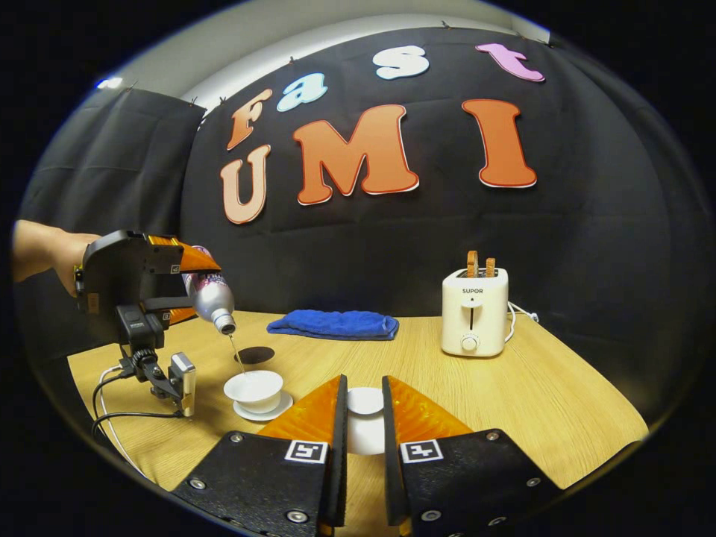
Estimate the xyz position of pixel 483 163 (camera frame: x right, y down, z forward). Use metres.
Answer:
(0.295, -0.283, 0.457)

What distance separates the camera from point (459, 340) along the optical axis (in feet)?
1.218

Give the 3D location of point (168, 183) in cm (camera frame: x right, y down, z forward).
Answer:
(-99.2, -51.1, 87.6)

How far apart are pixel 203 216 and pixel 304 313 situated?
0.736m

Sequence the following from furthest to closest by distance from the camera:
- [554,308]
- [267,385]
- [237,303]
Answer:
1. [237,303]
2. [554,308]
3. [267,385]

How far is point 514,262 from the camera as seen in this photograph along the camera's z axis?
1.616ft

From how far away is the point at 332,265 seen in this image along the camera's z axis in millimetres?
695

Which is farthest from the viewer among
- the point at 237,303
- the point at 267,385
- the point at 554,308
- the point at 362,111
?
the point at 237,303

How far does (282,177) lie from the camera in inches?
28.23

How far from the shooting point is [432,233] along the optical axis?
1.853ft

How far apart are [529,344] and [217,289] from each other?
541 millimetres

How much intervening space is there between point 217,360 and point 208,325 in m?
0.333

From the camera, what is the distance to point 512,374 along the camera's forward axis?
0.280m

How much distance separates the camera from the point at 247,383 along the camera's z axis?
0.261m

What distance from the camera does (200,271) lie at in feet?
0.893

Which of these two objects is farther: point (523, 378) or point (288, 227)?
point (288, 227)

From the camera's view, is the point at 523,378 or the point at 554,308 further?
the point at 554,308

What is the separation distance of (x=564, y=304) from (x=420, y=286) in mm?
412

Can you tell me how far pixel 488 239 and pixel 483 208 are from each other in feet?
0.282

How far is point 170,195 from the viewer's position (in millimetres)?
894

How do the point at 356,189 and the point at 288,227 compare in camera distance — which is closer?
the point at 356,189

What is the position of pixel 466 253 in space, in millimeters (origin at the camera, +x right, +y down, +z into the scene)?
(265, -44, 542)

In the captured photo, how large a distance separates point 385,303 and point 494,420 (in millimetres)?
487
